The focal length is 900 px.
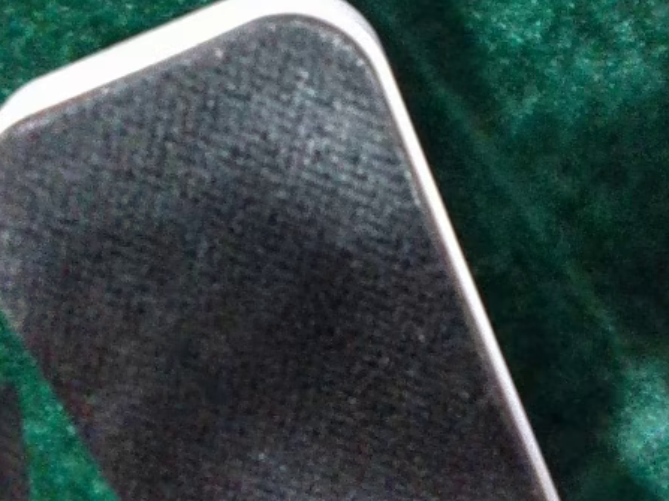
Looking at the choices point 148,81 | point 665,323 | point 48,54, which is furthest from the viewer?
point 665,323

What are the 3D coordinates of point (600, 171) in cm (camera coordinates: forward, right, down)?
(14.4, 4.3, -1.3)

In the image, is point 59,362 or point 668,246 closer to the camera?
point 59,362

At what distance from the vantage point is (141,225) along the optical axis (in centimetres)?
11.1

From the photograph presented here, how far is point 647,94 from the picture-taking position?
0.141 meters

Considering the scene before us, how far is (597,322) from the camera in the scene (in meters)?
0.153

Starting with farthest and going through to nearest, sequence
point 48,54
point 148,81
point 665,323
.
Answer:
1. point 665,323
2. point 48,54
3. point 148,81

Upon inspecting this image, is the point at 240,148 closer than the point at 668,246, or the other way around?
the point at 240,148

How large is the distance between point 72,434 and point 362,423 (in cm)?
5.7

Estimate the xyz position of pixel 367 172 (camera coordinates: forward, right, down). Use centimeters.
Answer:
(11.0, 0.4, -1.0)

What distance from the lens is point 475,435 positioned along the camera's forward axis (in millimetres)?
124

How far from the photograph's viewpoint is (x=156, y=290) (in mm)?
114

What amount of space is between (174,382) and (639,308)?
8.0cm

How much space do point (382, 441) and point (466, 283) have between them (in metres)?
0.024

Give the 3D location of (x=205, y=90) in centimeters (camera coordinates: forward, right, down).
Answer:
(10.6, -1.5, -1.9)

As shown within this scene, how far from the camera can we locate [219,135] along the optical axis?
108 mm

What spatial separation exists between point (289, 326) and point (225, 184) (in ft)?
0.067

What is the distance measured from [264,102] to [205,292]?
25mm

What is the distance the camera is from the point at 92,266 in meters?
0.112

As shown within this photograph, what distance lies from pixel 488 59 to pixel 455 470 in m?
0.061

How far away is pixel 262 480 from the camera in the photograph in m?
0.124

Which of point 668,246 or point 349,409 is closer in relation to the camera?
point 349,409

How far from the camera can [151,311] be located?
11.4 centimetres
